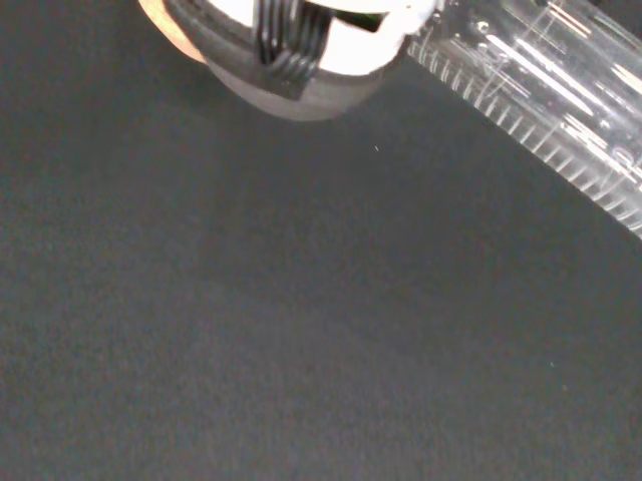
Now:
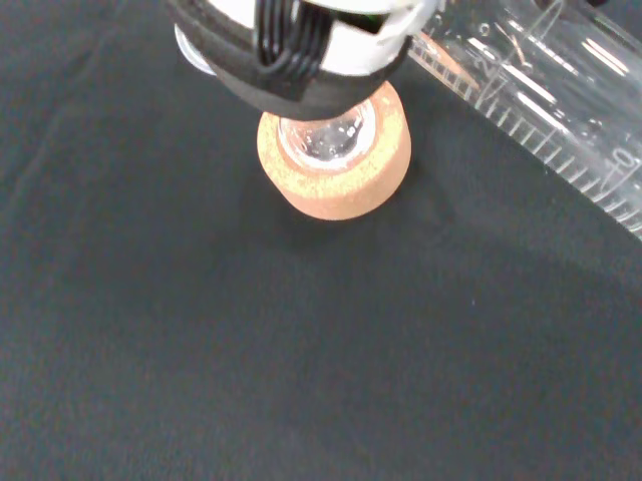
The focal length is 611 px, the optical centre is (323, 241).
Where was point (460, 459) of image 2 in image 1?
[375, 291]
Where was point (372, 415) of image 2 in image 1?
[291, 262]
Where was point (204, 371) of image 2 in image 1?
[110, 237]
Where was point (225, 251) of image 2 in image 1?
[109, 105]
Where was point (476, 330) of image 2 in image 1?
[384, 173]
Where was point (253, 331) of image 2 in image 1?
[158, 191]
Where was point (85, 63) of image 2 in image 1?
out of view
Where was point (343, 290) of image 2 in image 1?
[249, 142]
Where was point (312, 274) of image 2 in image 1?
[213, 126]
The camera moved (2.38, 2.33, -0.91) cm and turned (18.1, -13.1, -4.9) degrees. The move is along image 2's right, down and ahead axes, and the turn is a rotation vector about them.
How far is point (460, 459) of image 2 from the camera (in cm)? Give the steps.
Same point in image 1: (375, 291)
Lens distortion: small
Without the rotation = (375, 291) rotated by (-18.1, 13.1, 4.9) degrees = (519, 518)
Shift in x = 519 − 460 = 59 px
Pixels from centre = 519 − 323 = 196 px
Depth = (focal length × move right − pixels from centre × move ahead) / shift = (611 × 2.38 − 196 × (-0.91)) / 59 = (1454.18 − (-178.36)) / 59 = 1632.54 / 59 = 27.7 cm
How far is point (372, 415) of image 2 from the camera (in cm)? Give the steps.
Same point in image 1: (291, 262)
Lens distortion: small
Without the rotation = (291, 262) rotated by (-18.1, 13.1, 4.9) degrees = (425, 470)
Shift in y = 470 − 415 = 55 px
Pixels from centre = 470 − 241 = 229 px
Depth = (focal length × move down − pixels from centre × move ahead) / shift = (611 × 2.33 − 229 × (-0.91)) / 55 = (1423.63 − (-208.39)) / 55 = 1632.02 / 55 = 29.7 cm
